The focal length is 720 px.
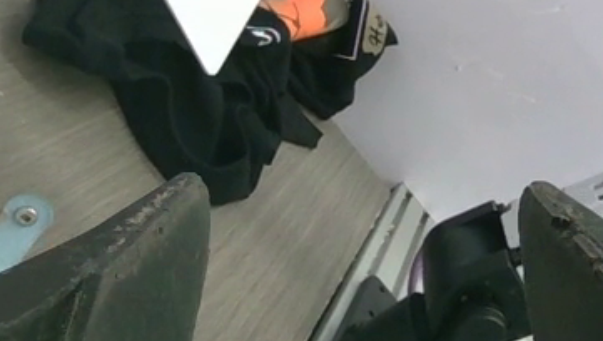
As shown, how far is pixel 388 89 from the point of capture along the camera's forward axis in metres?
0.778

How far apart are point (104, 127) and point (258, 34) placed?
0.493 ft

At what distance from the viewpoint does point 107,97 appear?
49.1 centimetres

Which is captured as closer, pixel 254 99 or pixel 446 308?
pixel 446 308

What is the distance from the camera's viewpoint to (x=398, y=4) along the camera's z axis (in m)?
0.744

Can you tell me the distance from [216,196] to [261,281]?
6.6 cm

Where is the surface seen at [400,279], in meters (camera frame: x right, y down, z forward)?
(0.092, 0.100, 0.668)

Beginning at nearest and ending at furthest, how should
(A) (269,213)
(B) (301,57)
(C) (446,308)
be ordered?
1. (C) (446,308)
2. (A) (269,213)
3. (B) (301,57)

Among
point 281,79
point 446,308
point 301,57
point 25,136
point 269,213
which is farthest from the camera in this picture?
point 301,57

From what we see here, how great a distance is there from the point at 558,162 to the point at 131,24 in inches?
18.92

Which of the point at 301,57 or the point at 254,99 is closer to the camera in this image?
the point at 254,99

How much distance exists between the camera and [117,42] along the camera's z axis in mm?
460

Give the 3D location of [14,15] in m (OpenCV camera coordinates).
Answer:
(-0.180, -0.098, 0.468)

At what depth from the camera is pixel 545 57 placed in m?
0.715

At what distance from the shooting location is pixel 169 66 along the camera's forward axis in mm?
492

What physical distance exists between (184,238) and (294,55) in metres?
0.576

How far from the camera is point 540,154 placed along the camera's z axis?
0.753 meters

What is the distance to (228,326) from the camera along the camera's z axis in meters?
0.453

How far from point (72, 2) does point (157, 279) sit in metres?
0.382

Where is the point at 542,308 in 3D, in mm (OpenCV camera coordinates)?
(43, 24, 127)

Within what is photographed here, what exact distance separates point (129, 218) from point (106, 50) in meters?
0.342

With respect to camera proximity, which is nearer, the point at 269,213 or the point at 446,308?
the point at 446,308

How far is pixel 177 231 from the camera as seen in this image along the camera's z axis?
129 millimetres
